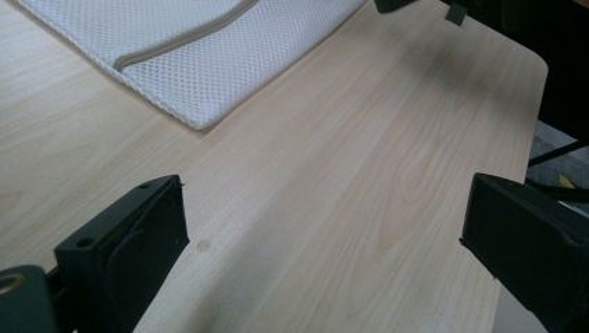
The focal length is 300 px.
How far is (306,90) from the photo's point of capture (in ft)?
0.749

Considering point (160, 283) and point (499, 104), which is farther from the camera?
point (499, 104)

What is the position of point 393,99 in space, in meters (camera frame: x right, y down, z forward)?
(0.081, -0.055, 0.247)

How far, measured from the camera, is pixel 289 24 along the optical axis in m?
0.266

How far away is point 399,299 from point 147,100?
0.628 feet

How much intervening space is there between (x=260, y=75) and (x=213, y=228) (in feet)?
0.399

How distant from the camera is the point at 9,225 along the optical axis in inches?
5.52

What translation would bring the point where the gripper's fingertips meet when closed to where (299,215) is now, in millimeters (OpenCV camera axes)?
(-7, 21, 62)

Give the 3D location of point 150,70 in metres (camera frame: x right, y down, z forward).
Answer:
(-0.097, -0.065, 0.202)

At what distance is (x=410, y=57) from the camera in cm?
28.3

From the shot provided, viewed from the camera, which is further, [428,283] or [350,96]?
[350,96]

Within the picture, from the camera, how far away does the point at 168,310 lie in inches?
5.40

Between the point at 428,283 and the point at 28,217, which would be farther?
the point at 428,283

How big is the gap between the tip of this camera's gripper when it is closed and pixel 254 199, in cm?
7.0

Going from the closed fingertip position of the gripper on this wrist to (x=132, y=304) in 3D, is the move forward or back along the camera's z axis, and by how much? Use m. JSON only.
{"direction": "back", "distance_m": 0.047}

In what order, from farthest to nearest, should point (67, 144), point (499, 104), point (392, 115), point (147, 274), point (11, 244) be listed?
point (499, 104) → point (392, 115) → point (67, 144) → point (11, 244) → point (147, 274)

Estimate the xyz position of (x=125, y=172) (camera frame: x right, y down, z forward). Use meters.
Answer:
(-0.093, 0.003, 0.164)

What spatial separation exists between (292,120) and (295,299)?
0.379 ft

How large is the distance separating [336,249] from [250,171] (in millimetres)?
68

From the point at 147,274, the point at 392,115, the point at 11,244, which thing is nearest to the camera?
the point at 147,274

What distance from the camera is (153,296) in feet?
0.250

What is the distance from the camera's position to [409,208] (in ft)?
0.639

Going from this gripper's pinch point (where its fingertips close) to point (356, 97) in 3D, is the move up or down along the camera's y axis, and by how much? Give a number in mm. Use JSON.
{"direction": "up", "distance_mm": 62}

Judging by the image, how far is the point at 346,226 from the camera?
178mm

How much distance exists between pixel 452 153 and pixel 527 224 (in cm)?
17.3

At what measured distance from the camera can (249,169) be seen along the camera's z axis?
0.182 metres

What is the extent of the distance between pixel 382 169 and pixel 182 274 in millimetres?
138
